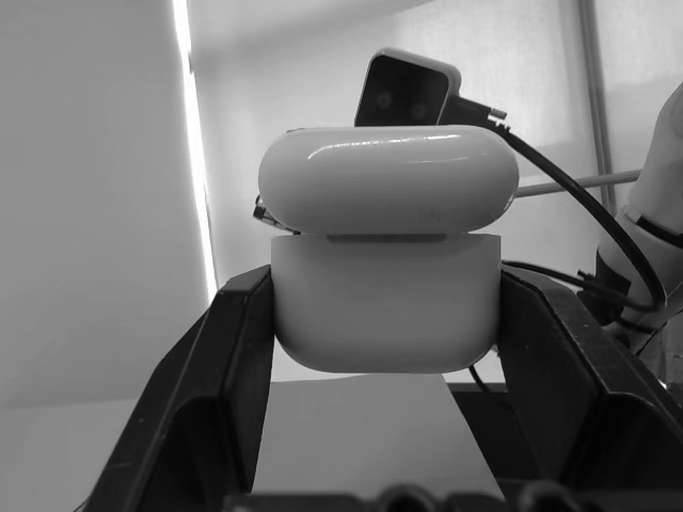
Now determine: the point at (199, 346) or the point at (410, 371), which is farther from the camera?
The point at (410, 371).
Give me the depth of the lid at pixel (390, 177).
3.0 inches.
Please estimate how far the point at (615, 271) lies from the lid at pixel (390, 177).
10.9 inches.
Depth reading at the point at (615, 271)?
11.3 inches.
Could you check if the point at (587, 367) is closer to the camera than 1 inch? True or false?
False.
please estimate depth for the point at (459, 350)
3.4 inches.
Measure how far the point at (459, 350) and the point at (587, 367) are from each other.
1.1 inches.
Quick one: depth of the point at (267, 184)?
3.1 inches.
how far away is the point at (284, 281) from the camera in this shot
3.5 inches.
